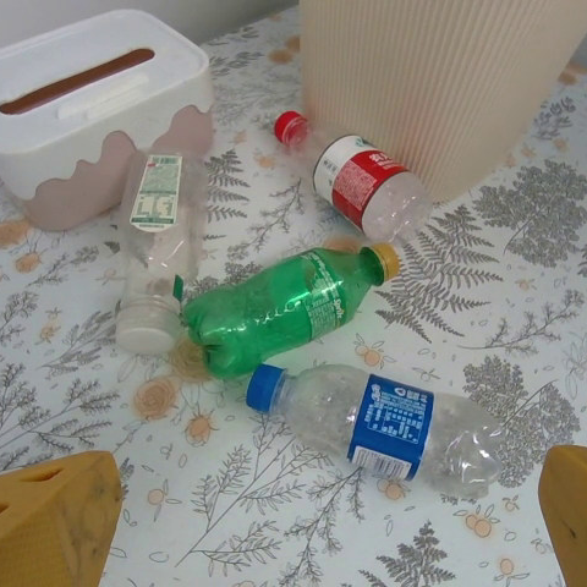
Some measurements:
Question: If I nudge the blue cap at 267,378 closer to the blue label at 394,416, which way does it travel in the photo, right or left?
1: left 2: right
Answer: 2

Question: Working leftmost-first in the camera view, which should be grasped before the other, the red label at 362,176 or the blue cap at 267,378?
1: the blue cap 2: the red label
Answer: 1

